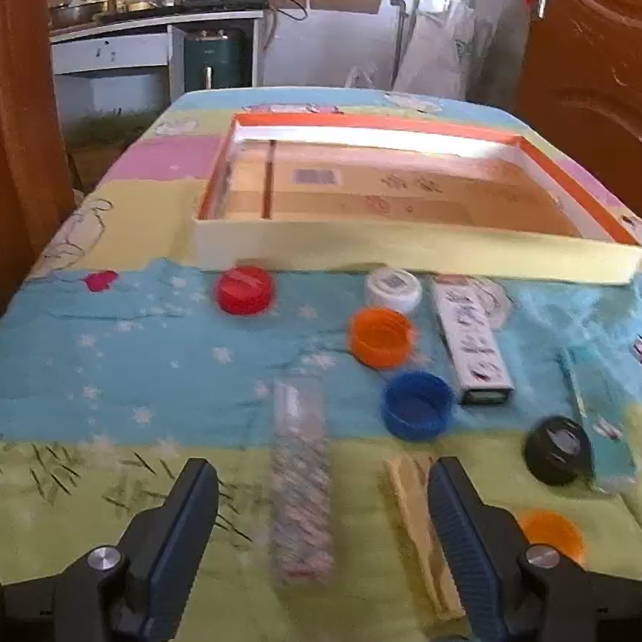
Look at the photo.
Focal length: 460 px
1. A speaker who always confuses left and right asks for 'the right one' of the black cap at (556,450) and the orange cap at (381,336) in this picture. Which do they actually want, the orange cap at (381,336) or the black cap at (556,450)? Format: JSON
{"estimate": "the orange cap"}
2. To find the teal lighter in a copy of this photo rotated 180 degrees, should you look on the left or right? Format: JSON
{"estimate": "left"}
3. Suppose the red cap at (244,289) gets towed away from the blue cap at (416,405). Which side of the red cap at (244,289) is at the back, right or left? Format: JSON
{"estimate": "right"}
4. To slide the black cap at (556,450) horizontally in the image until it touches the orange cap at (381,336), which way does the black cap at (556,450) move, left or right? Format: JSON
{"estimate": "left"}
